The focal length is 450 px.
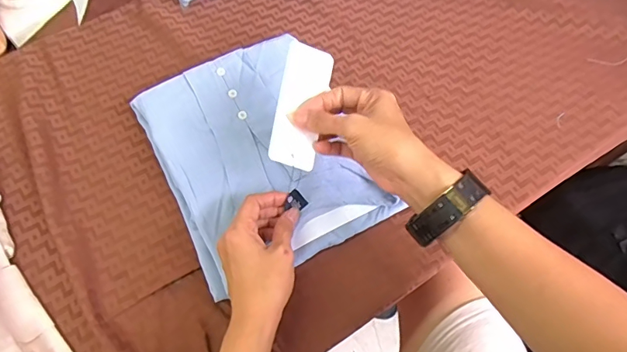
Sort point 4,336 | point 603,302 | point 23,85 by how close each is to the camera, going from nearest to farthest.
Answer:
point 603,302 → point 4,336 → point 23,85

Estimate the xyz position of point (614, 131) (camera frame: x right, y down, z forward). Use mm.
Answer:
(370, -55, 548)

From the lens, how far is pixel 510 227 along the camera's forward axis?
0.346 meters

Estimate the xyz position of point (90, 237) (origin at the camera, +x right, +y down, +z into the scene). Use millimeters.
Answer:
(-242, 67, 484)

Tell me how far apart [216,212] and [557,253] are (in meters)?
0.323

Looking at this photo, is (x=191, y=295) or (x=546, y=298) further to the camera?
(x=191, y=295)

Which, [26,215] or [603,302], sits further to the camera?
[26,215]

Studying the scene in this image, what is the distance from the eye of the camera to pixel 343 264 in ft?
1.559

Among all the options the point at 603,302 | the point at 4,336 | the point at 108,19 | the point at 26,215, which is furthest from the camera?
the point at 108,19

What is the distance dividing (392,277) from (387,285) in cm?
1.1

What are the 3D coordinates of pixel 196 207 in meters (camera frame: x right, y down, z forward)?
(-0.125, 0.034, 0.478)

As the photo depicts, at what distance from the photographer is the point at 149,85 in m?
0.583

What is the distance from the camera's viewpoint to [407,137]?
0.372 meters

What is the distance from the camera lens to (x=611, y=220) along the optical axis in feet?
1.720

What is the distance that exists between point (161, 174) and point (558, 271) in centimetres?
41.7

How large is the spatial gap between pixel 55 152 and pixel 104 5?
0.243m

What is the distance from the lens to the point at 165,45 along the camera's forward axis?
610 millimetres

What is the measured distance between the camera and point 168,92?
0.526 m

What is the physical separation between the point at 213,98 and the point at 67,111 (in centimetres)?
19.6

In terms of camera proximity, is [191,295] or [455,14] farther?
[455,14]

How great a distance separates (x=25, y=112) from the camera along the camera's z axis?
21.40 inches

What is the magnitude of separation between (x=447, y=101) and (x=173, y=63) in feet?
1.192

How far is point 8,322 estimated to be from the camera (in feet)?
1.396
